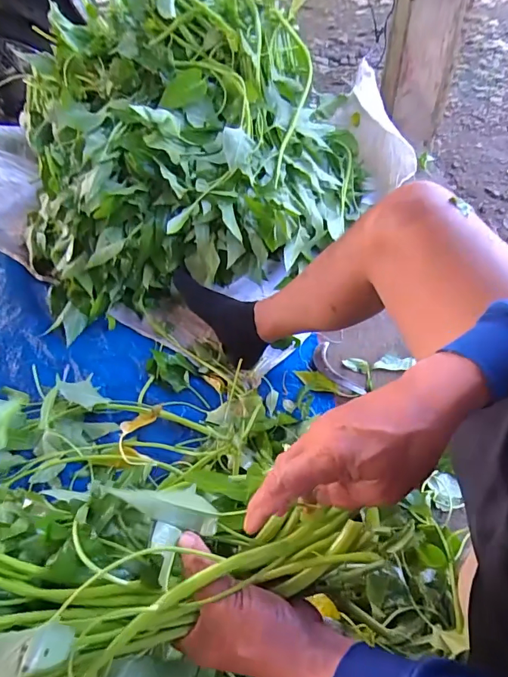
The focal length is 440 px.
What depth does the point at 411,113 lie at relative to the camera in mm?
1335

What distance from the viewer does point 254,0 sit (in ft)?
3.18

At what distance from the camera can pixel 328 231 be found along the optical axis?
102.8 centimetres

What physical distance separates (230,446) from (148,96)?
0.73 metres

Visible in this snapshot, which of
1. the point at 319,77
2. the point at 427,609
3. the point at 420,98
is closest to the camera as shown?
the point at 427,609

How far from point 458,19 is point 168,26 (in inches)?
30.95

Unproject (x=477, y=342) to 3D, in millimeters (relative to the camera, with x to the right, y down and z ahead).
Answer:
(174, 3, 341)

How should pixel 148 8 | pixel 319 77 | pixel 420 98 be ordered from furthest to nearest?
pixel 319 77
pixel 420 98
pixel 148 8

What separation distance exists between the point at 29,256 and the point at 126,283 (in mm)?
296

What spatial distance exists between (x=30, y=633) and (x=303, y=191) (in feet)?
2.96

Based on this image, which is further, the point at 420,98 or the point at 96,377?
the point at 420,98

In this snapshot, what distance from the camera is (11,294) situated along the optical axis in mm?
1042

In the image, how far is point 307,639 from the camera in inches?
12.55

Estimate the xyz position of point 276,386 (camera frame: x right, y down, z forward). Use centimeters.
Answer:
(4.4, 9.5, 85.5)

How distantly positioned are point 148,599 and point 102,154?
0.83 metres

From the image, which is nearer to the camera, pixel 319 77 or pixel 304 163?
pixel 304 163

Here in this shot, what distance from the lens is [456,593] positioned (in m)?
0.58

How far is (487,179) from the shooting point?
1723mm

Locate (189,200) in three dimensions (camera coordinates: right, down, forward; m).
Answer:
(-0.127, -0.273, 0.889)

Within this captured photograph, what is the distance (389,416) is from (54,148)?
91.7 cm

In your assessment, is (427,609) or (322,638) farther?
(427,609)

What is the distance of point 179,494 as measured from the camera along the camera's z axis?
1.372ft

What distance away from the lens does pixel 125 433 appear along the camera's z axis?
76.2cm
